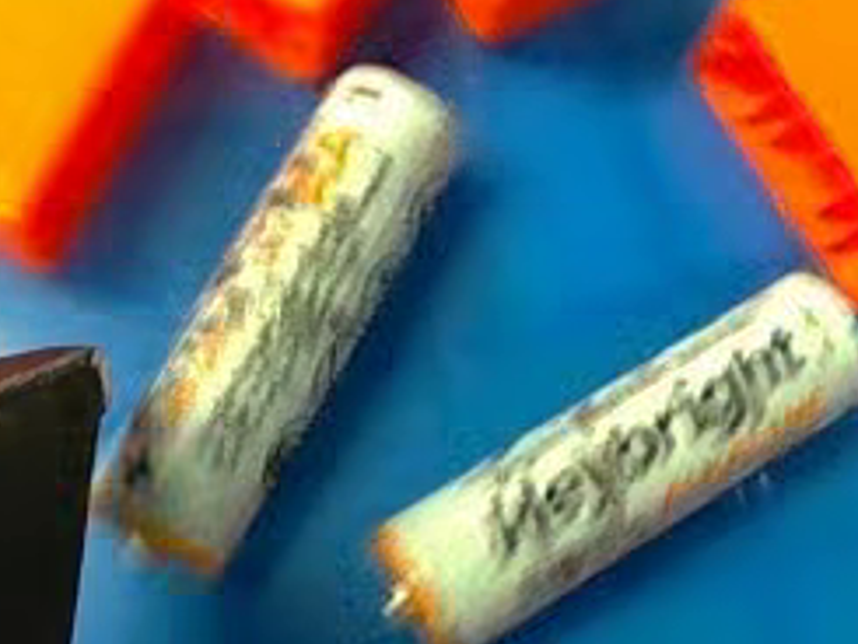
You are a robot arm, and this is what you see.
Compute the real length of the battery seen at (485, 554). Give it in mm. 51mm.
Depth reading at the battery seen at (485, 554), in mm? 119mm.
I'm curious how wide the battery seen at (485, 554) is. Give it in mm. 14mm.
